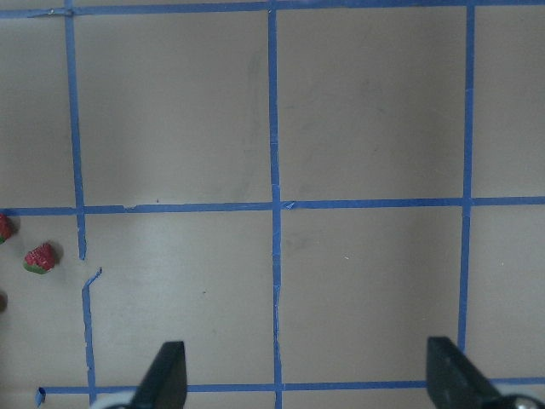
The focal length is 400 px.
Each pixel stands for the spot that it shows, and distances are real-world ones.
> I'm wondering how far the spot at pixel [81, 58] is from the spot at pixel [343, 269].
Roughly 40.8 cm in a straight line.
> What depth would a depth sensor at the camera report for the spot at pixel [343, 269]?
The depth is 49.5 cm.
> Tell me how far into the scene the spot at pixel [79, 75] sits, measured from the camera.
Estimated at 47.2 cm.
